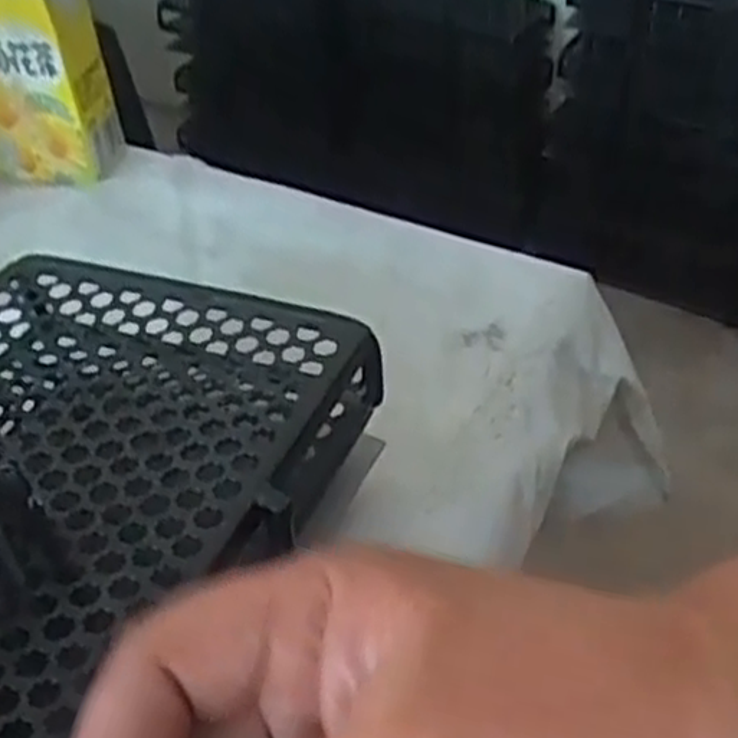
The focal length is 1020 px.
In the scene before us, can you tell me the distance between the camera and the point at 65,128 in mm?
560

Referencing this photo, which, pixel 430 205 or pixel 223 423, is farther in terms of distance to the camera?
pixel 430 205

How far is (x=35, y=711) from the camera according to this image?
24.5cm

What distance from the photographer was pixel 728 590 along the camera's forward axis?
0.22 meters

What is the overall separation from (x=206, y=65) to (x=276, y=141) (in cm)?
14.0

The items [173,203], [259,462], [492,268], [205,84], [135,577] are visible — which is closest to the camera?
[135,577]

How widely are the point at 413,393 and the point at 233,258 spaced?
0.15 meters

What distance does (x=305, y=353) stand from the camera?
0.35 metres

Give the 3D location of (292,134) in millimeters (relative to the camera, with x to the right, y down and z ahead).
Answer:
(-107, -332, 1526)

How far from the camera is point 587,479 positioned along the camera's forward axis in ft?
1.79

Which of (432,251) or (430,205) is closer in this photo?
(432,251)

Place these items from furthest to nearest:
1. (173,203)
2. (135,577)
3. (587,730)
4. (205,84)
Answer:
(205,84)
(173,203)
(135,577)
(587,730)

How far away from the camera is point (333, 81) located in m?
1.48

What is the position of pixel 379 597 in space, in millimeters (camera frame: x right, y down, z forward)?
(2, 44, 192)

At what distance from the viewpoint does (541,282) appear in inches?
19.96

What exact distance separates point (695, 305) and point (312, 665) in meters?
1.36

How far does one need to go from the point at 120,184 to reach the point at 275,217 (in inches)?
3.61

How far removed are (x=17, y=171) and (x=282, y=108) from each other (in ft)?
3.15

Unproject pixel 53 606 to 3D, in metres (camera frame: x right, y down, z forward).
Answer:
(-0.084, 0.063, 0.271)

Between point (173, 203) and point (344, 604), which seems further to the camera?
point (173, 203)

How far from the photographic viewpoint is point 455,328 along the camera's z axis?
18.78 inches

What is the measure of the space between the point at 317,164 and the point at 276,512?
1312 mm

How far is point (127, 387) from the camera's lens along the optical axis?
337 millimetres
